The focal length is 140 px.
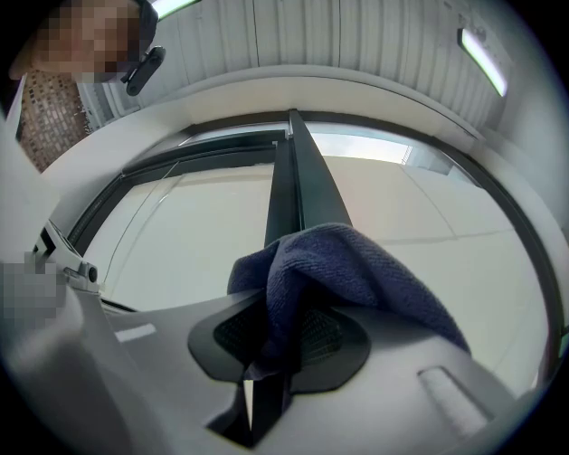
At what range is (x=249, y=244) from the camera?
262 mm

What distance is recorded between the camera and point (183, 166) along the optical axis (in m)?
0.417

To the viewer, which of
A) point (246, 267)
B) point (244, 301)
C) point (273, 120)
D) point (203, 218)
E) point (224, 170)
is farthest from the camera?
point (273, 120)

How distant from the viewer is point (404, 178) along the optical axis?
40.8 centimetres

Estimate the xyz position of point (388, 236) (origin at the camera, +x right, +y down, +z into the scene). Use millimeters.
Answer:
(227, 20, 259)

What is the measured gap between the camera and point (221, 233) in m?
0.279

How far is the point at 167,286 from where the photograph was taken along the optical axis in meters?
0.203

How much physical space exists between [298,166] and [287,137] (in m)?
0.212

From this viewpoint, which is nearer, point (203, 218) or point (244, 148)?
point (203, 218)

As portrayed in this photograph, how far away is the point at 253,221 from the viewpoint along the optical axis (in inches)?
11.79

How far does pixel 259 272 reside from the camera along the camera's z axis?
0.100m

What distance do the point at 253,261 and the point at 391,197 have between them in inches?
16.72

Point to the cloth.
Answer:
(341, 267)

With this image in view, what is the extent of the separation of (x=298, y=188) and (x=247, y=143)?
0.307 metres

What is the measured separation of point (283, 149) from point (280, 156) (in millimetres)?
46

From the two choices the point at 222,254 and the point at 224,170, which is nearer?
the point at 222,254

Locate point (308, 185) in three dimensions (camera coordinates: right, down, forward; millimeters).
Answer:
(37, -65, 208)

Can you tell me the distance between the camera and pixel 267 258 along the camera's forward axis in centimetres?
9.9
